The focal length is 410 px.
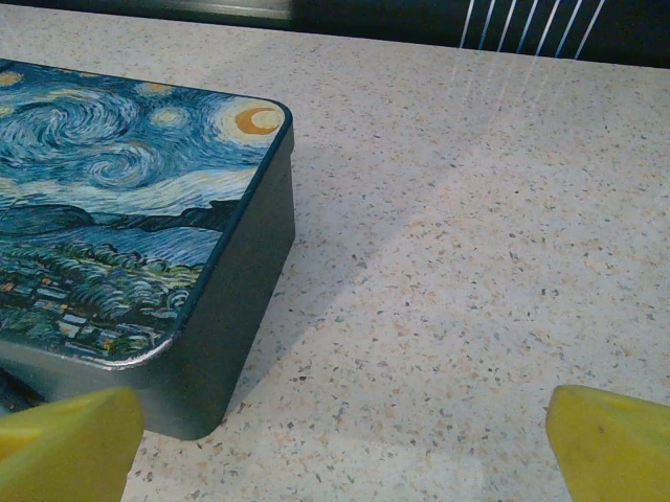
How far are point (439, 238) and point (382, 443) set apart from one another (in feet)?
0.384

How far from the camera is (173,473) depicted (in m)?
0.153

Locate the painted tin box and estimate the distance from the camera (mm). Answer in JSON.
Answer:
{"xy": [127, 209], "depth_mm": 136}

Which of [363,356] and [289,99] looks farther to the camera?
[289,99]

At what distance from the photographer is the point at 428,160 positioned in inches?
10.95

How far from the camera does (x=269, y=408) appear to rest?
169mm

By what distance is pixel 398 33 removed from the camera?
403mm

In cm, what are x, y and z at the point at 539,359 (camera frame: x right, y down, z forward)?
(9.3, 4.8, 18.7)

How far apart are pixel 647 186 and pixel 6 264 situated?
341 millimetres

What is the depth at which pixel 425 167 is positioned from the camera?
0.273 m

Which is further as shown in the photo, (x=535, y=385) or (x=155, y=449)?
(x=535, y=385)

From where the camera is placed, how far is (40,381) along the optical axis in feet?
0.454

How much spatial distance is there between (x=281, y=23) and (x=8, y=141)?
1.074ft

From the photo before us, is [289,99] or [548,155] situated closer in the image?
[548,155]

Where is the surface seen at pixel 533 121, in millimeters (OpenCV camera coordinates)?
(151, -103, 313)

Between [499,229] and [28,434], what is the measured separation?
22.9 cm

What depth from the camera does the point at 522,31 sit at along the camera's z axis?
383mm

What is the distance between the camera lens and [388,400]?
173mm
